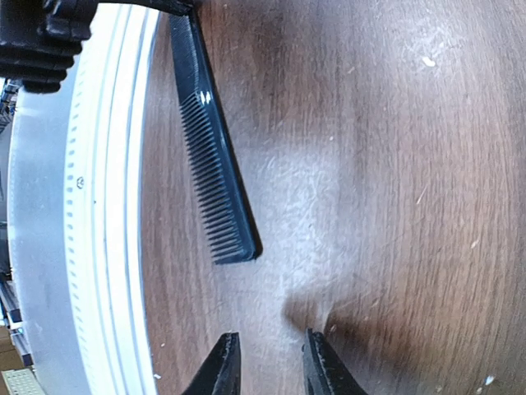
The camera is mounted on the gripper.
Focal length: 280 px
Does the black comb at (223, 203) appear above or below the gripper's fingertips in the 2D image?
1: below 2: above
2
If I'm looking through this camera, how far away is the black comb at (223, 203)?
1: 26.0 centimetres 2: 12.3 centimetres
2
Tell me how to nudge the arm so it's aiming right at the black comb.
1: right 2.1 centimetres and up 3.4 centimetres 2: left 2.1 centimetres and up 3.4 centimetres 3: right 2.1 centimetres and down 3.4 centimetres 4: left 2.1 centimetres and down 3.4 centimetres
2
